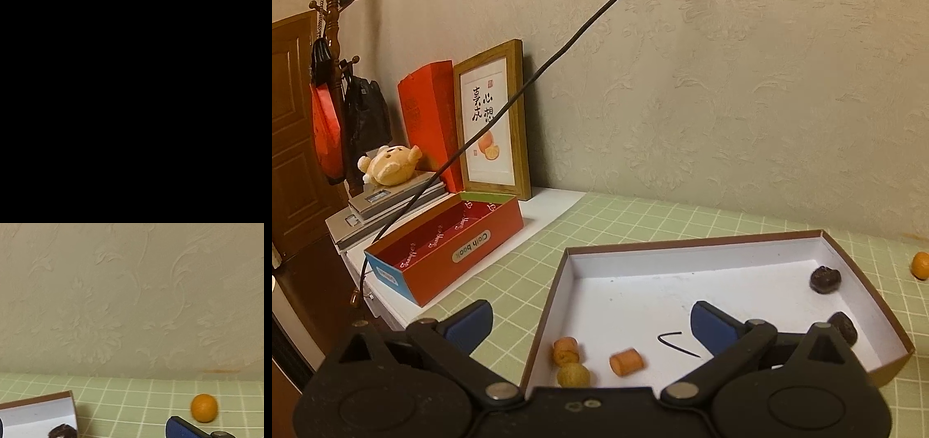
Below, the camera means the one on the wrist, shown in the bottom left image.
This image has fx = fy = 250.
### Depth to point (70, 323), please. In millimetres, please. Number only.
450

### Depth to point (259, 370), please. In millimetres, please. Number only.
407

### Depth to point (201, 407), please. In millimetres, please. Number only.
316

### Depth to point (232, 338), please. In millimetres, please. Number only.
399

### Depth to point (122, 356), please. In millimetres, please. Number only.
454

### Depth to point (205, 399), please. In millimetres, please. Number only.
321

